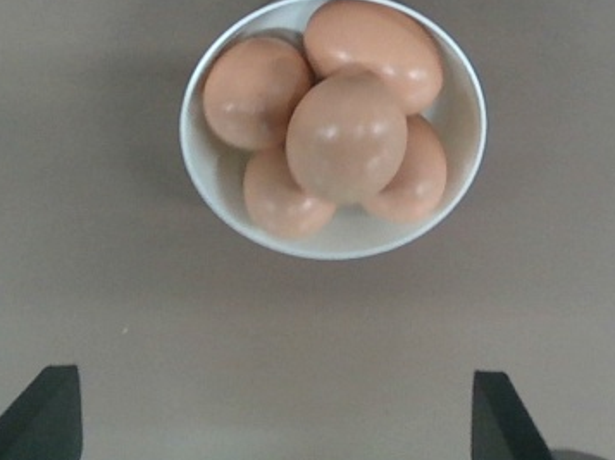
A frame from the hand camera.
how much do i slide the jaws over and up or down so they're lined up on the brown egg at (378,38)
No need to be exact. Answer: 0.03 m to the right, then 0.09 m up
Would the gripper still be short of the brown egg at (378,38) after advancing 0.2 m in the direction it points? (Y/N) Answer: N
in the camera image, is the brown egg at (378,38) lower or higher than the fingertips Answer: higher
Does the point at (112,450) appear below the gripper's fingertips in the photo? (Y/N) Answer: Y
